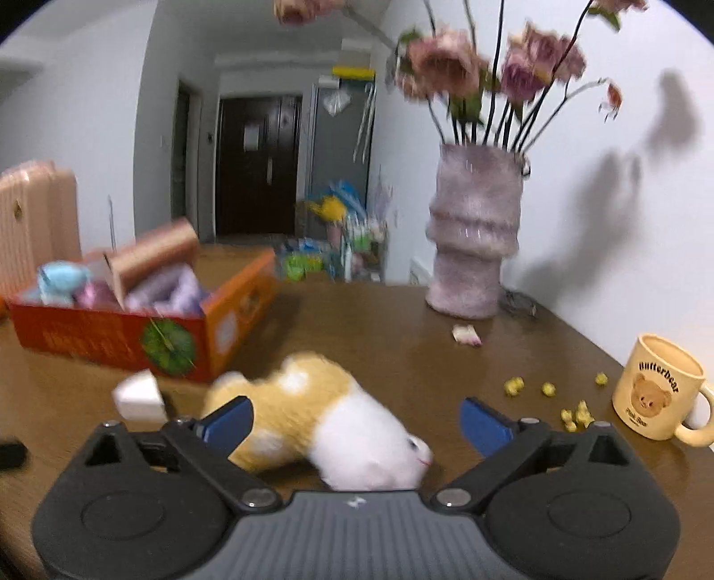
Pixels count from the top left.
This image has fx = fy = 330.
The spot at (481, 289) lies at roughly forty-four centimetres from the camera.
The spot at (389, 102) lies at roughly one hundred ninety-three centimetres from the camera.
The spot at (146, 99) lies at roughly one hundred ninety centimetres from the camera.
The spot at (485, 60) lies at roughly twenty-two centimetres from the camera.
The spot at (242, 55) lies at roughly three hundred twenty centimetres from the camera.
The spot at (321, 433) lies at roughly seventeen centimetres from the camera.
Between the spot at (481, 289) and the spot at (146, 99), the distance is three hundred eight centimetres.
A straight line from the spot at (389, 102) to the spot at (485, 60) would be two hundred fourteen centimetres long.
